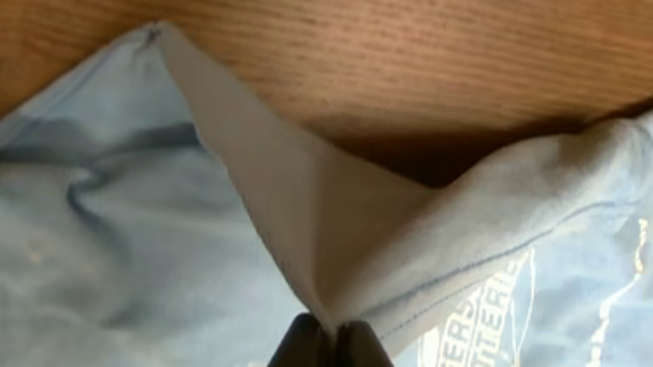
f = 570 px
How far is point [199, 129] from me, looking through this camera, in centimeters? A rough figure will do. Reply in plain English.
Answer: Seen from the camera, point [199, 129] lies at a depth of 23 cm.
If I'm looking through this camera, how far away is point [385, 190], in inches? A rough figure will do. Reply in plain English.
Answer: Point [385, 190] appears at a camera distance of 10 in.
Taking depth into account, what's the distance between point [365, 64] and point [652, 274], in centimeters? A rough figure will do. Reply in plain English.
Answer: Measured point to point, point [365, 64] and point [652, 274] are 18 cm apart.
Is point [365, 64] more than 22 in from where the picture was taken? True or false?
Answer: false
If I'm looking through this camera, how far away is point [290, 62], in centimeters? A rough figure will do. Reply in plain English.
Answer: The depth of point [290, 62] is 24 cm.
